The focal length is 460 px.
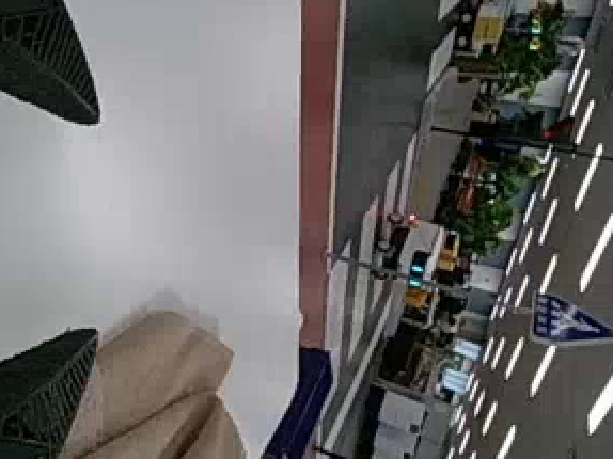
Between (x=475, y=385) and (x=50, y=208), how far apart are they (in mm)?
11639

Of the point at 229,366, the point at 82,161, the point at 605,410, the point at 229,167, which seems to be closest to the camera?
the point at 82,161

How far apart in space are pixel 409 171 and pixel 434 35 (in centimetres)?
175.7

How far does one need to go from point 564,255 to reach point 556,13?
4572 mm

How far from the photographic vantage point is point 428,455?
9.728m

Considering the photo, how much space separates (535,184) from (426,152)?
213.39 inches

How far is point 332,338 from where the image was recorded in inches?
184.26

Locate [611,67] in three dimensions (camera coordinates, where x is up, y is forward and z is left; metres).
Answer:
(2.948, 8.678, -5.517)

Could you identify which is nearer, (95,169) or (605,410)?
(95,169)

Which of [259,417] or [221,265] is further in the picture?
[259,417]

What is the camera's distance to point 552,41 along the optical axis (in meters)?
8.319

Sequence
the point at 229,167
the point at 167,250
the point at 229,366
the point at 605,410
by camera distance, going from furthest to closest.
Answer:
the point at 605,410 > the point at 229,366 > the point at 229,167 > the point at 167,250

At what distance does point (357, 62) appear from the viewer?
133.86 inches

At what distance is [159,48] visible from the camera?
1.020 feet

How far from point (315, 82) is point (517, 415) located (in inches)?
297.01

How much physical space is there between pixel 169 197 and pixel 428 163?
299.06 inches

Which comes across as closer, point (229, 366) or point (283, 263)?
point (229, 366)

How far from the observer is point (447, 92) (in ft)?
24.653

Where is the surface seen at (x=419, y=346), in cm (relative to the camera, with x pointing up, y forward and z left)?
(-232.8, 932.7, -221.8)

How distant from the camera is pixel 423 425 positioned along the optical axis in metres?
9.522

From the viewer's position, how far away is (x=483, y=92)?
9398 millimetres

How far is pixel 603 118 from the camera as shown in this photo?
8.264 m

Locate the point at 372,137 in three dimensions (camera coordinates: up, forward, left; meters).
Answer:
(0.842, 4.286, -0.597)
